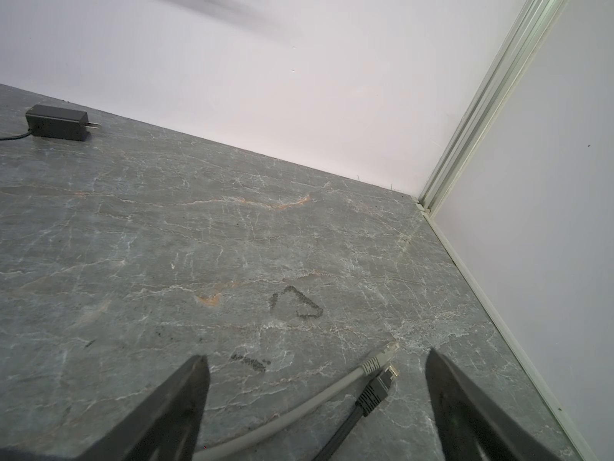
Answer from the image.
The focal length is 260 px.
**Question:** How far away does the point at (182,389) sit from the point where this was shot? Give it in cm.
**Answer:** It's about 8.7 cm away.

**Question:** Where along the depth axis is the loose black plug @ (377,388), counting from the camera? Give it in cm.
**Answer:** The camera is 19.2 cm from the loose black plug @ (377,388).

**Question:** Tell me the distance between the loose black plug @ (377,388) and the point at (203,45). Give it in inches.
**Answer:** Best guess: 19.1 in.

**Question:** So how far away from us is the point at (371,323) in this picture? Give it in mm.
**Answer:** Estimated at 249 mm.

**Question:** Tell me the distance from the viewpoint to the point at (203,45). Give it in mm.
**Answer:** Estimated at 404 mm.

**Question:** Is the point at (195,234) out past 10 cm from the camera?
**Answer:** Yes

